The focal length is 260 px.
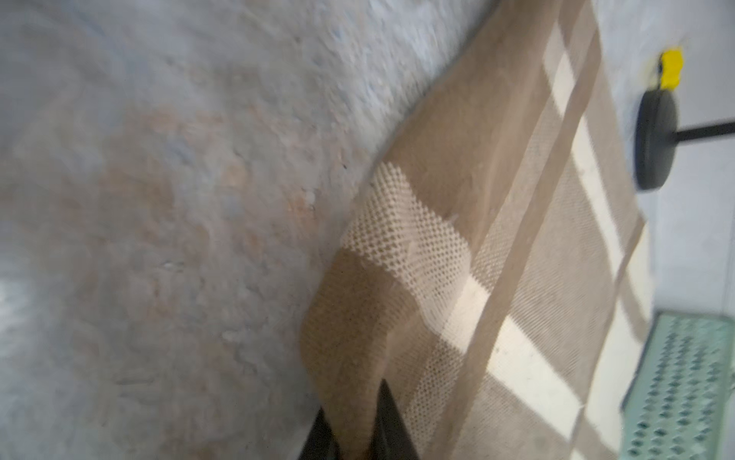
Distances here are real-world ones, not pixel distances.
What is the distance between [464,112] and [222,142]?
9.0cm

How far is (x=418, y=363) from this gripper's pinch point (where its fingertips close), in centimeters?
2.7

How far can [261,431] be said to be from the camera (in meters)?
0.083

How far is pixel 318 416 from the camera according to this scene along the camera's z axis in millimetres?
75

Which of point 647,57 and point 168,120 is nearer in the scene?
point 168,120

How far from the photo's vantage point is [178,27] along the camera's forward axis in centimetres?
6.6

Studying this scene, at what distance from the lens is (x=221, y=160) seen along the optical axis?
0.073 meters

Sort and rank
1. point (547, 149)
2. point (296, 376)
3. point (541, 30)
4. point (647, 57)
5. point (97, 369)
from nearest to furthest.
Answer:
point (97, 369) → point (296, 376) → point (541, 30) → point (547, 149) → point (647, 57)

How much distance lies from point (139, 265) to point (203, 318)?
0.066 ft

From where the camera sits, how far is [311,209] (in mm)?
88

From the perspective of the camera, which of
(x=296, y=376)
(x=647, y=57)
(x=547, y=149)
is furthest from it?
(x=647, y=57)

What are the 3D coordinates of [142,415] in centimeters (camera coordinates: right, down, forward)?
(-5.6, 4.3, 6.6)

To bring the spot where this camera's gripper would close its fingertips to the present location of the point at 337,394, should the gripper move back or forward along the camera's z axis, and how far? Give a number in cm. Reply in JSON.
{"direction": "back", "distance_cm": 2.3}

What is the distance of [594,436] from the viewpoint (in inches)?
9.12

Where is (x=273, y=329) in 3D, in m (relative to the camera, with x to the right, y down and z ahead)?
(-0.028, 0.027, 0.083)

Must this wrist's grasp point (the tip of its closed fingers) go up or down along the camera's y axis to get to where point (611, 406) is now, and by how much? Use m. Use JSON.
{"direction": "down", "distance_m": 0.110}

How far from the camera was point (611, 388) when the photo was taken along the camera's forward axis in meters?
0.259

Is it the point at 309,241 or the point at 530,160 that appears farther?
the point at 530,160

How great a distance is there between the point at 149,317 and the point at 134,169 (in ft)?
0.115

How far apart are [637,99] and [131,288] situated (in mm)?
423

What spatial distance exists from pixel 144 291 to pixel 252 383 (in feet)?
0.131

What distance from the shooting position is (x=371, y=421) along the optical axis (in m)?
0.070

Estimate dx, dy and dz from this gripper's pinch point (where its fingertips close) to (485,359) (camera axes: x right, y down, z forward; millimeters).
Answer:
(63, 6, 34)

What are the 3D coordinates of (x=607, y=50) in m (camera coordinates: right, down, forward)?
(0.190, -0.134, 0.197)

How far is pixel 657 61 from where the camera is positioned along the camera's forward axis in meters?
0.292

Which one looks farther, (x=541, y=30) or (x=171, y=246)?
(x=541, y=30)

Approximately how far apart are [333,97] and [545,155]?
0.415ft
